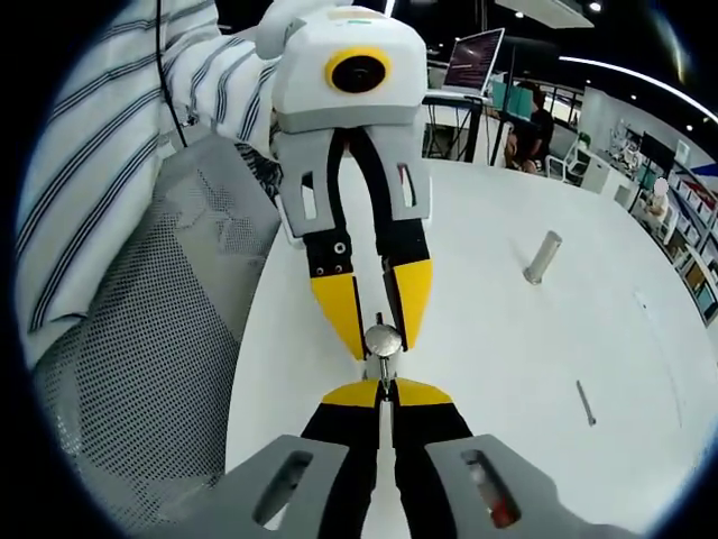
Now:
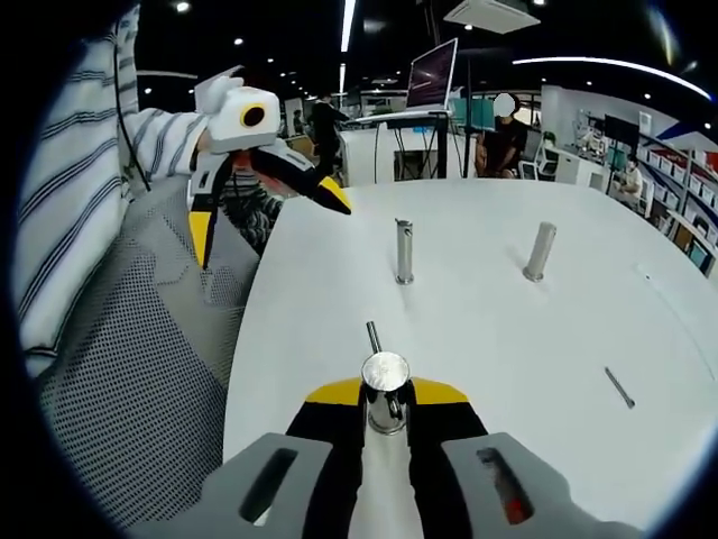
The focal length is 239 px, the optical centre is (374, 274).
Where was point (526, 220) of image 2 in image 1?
[538, 222]
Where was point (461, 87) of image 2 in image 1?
[504, 72]
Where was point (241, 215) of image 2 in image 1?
[266, 169]
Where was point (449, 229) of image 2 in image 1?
[464, 216]
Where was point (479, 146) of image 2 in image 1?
[511, 134]
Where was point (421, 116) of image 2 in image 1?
[456, 98]
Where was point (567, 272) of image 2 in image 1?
[566, 281]
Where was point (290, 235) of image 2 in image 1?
hidden
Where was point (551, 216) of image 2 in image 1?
[566, 222]
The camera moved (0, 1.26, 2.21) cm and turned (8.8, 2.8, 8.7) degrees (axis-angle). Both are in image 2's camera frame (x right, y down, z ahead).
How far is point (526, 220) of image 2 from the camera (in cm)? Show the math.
Match in image 1: (538, 222)
Lens distortion: too large to triangulate
Depth by eye: about 34.7 cm
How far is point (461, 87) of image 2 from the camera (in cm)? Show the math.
Match in image 1: (504, 72)
Lens distortion: too large to triangulate
Depth by eye: about 131.9 cm
